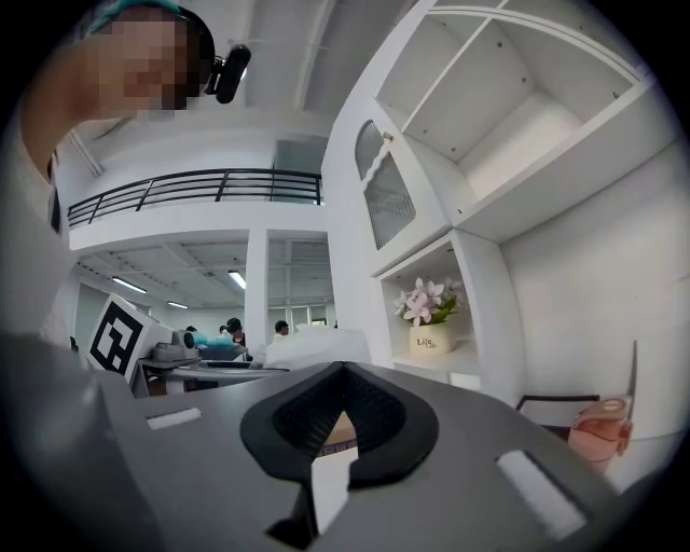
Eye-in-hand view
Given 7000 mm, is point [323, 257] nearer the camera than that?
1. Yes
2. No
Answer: 1
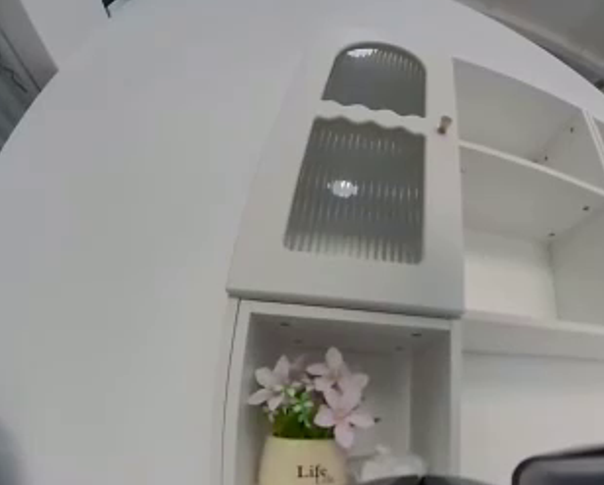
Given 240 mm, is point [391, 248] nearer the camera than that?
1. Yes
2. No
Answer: 2
